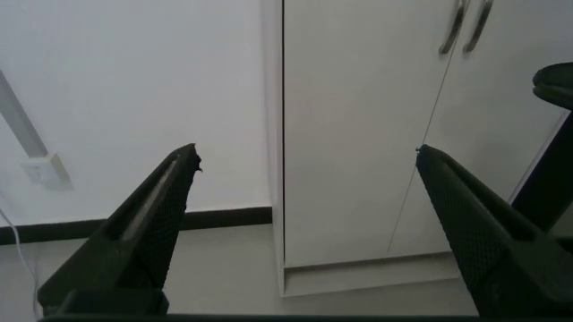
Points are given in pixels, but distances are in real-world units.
Between the spot at (451, 45) and the spot at (196, 41), the distance is 52.4 centimeters.
The spot at (196, 41) is more remote from the camera than the spot at (451, 45) by 22.5 centimeters.
The spot at (500, 71) is at a depth of 47.8 centimeters.
Of the spot at (518, 59) and the spot at (74, 209), the one in front from the camera's view is the spot at (518, 59).
Between the spot at (66, 94) and the spot at (237, 291), the one lying at greater depth is the spot at (237, 291).
The distance separating the spot at (500, 71) and the spot at (237, 291) is roughly 79.3 centimeters.
